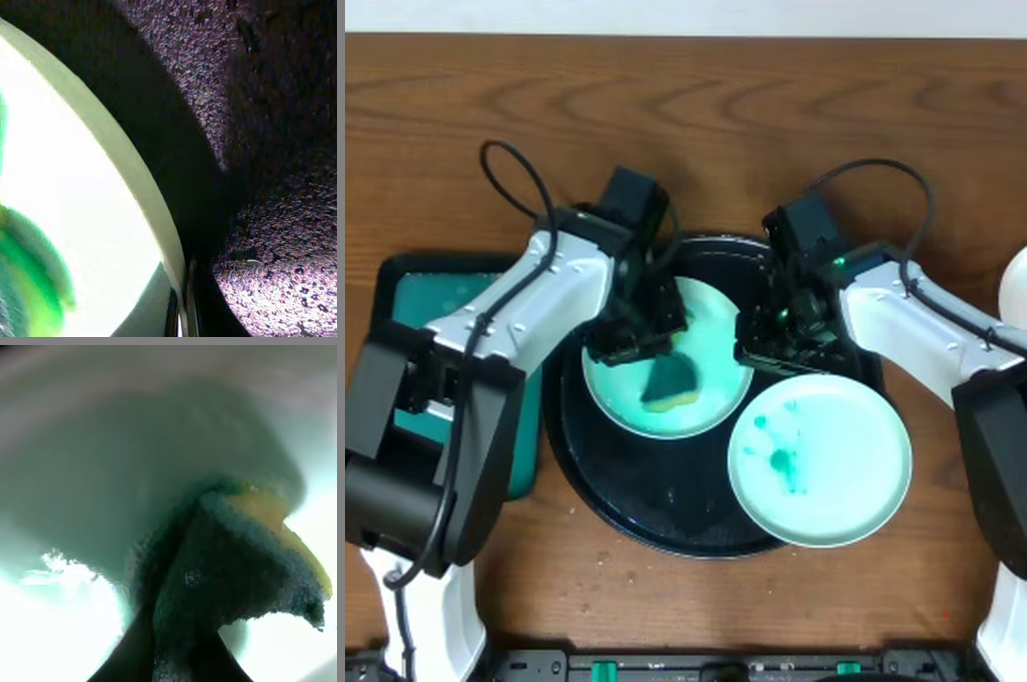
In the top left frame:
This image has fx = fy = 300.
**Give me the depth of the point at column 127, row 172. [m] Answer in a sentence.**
Seen from the camera, the point at column 127, row 172 lies at a depth of 0.085 m.

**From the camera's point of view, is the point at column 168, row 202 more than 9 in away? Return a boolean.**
false

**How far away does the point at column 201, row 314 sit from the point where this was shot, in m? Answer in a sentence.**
The point at column 201, row 314 has a depth from the camera of 0.060 m.

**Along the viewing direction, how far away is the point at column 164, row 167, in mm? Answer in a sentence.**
From where the picture was taken, the point at column 164, row 167 is about 90 mm away.

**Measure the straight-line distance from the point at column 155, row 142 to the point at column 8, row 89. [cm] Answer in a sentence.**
distance from the point at column 155, row 142 to the point at column 8, row 89 is roughly 5.1 cm

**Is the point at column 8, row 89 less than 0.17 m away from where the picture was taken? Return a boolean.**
true

